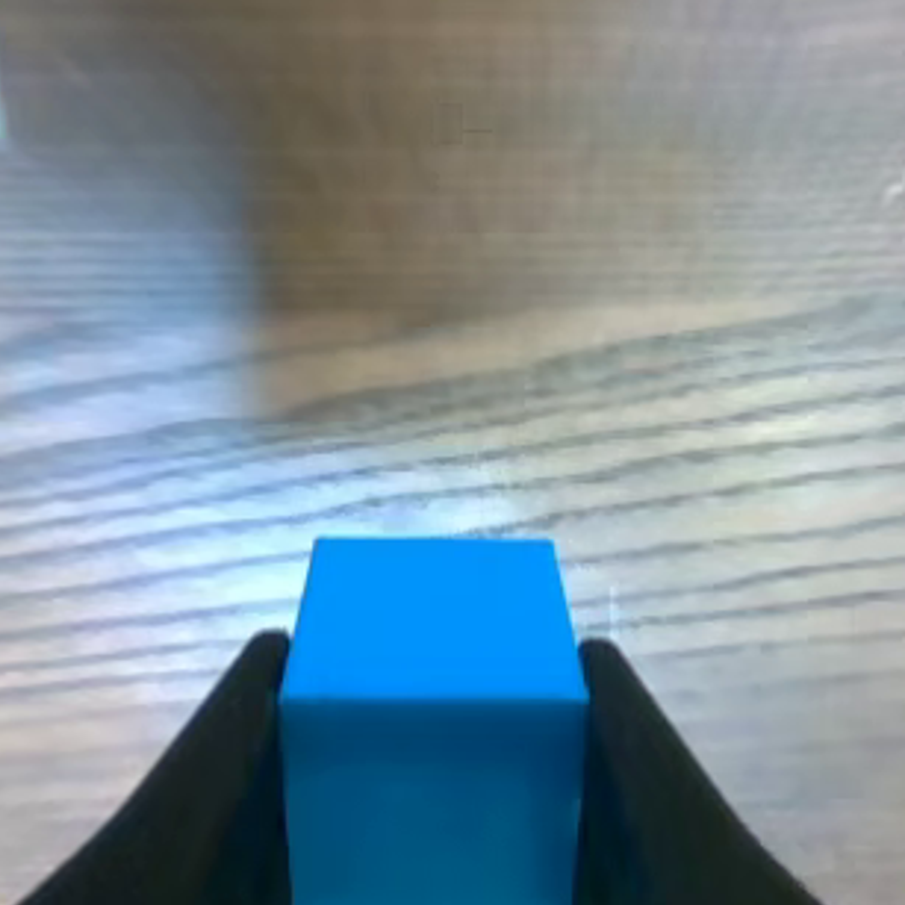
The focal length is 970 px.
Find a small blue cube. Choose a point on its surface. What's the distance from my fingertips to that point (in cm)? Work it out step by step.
Where the fingertips would meet: pixel (435, 682), depth ≈ 9.8 cm
Small blue cube: pixel (434, 694), depth ≈ 8.3 cm
Ahead = object depth − fingertip depth = 8.3 − 9.8 = -1.5 cm
Right of the fingertips ≈ 0.0 cm
Down from the fingertips ≈ -0.3 cm
Total distance = √(ahead² + right² + down²) = √((-1.5)² + 0.0² + (-0.3)²) = 1.5 cm
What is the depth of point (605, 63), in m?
0.151
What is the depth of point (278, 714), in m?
0.084
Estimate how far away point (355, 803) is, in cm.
8.5
